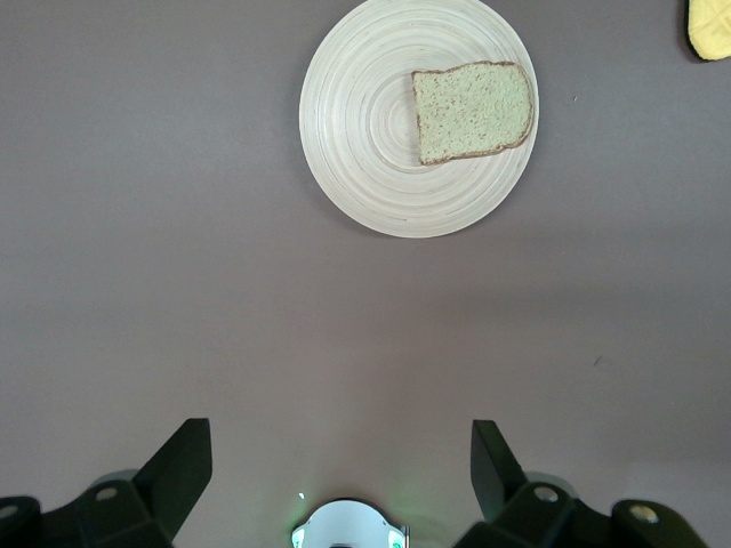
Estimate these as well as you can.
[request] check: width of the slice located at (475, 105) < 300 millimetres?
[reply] Yes
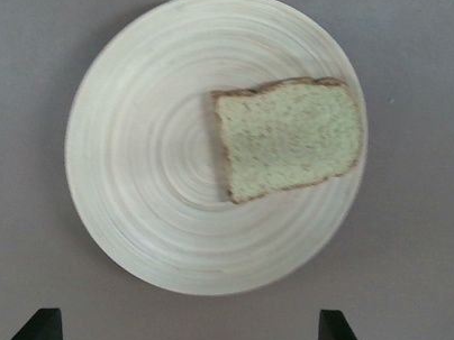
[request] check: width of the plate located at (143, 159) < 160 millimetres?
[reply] No
